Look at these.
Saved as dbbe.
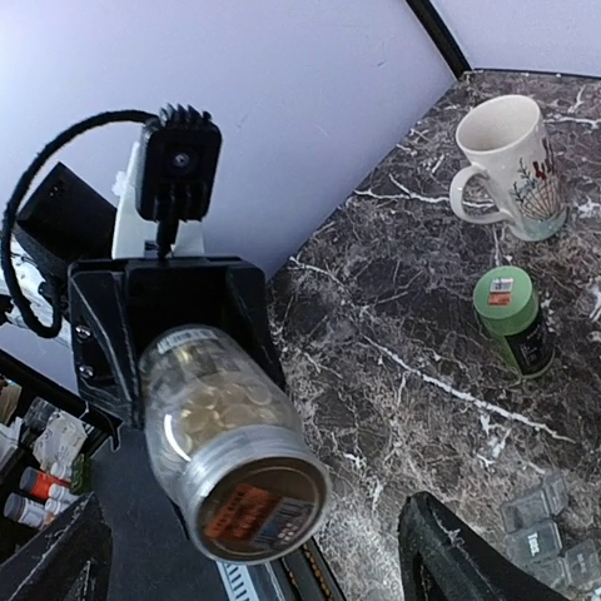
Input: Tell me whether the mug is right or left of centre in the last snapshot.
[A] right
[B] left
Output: [A] right
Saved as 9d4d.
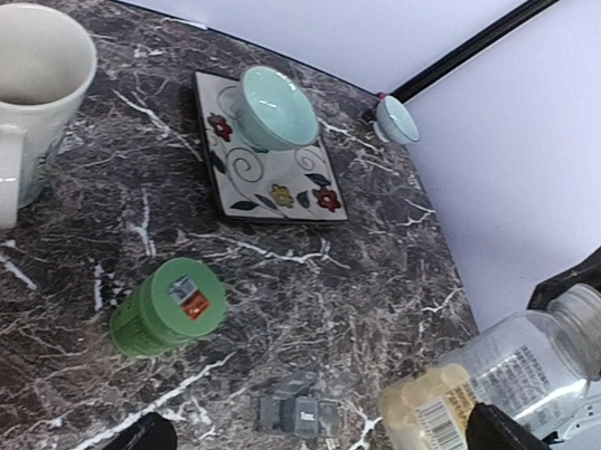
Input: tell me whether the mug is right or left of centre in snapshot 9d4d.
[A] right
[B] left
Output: [B] left
